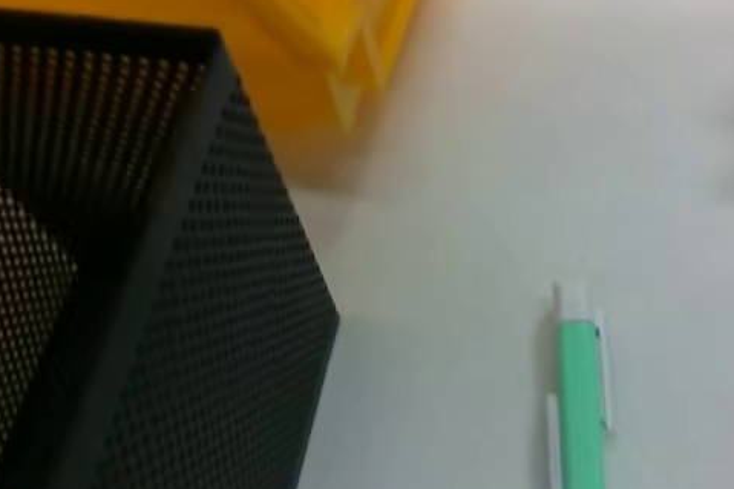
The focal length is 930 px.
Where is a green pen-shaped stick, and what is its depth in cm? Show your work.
Location: (581, 413)
Edge pixels: (551, 468), (603, 468)
Size in pixels = 603 - 551 = 52 px
Actual size: about 1.2 cm
Depth = focal length * actual size / size in pixels = 930 * 1.2 / 52 = 21.5 cm
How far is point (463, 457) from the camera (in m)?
0.216
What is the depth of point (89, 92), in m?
0.160
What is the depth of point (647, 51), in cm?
25.7
